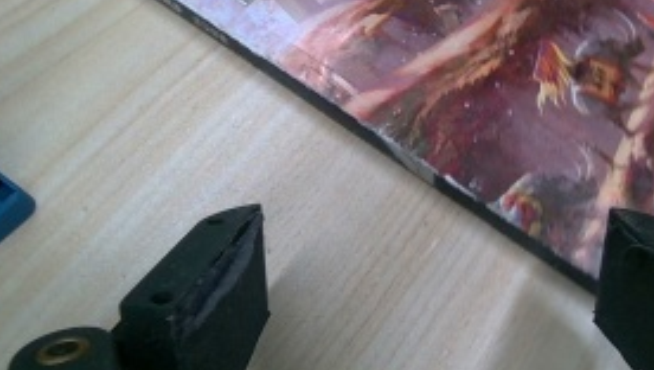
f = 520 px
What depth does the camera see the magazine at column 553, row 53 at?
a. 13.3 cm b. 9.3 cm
a

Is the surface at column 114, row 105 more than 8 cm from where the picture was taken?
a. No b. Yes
b

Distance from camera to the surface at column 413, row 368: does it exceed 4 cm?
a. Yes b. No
a

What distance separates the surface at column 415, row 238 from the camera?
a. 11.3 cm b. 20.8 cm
a

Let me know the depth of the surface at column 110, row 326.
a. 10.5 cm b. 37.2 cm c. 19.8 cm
a

